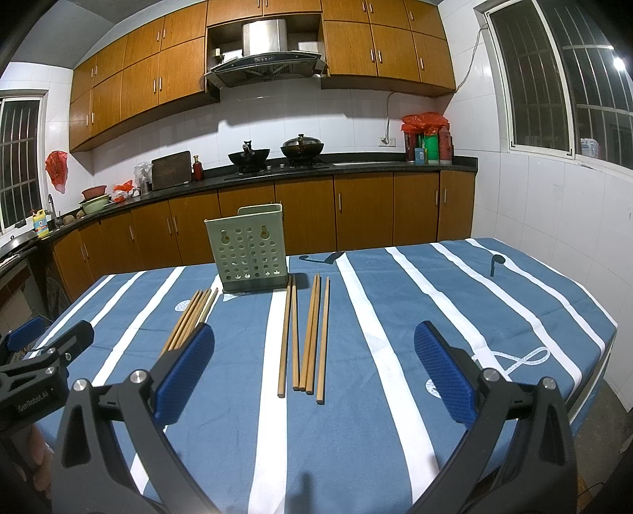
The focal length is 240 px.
the depth at the spot at (x=474, y=328) (centimetres)?
=> 28.5 centimeters
which is nearer, the spot at (x=259, y=285) or the spot at (x=504, y=160)
=> the spot at (x=259, y=285)
How far off is the spot at (x=301, y=127) from the spot at (x=152, y=293) (centimetres)?
=> 187.3 centimeters
Give the 3D distance separating the spot at (x=219, y=369) and the spot at (x=504, y=160). Answer in centimetres.
=> 190.7 centimeters
Estimate depth: the spot at (x=219, y=369). Answer in centimetres.
=> 26.3 centimeters
Estimate how far from the lens the spot at (x=262, y=63) is. Answer in centimetres.
=> 126.7 centimeters
